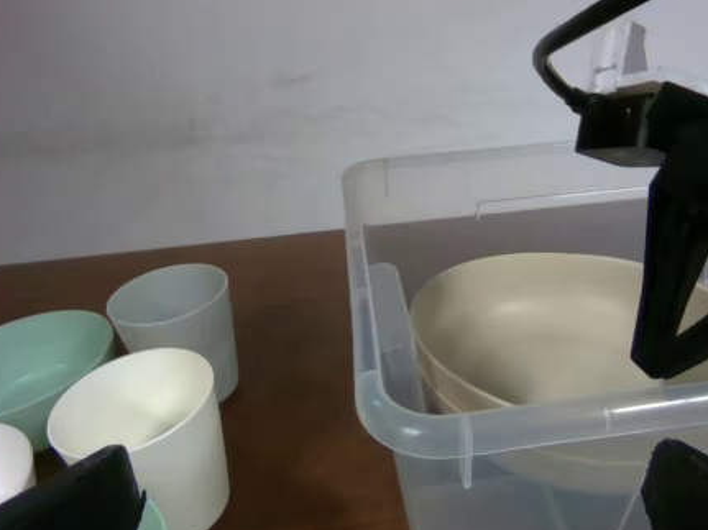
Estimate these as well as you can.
Question: Sorting detections by x ascending, would the cup come before or after an object sitting exactly at the image centre?
Answer: Before

Question: If a tool sits on the left side of the cup in the camera's view and pushes it sideways, will the cup move away from the gripper?
Answer: No

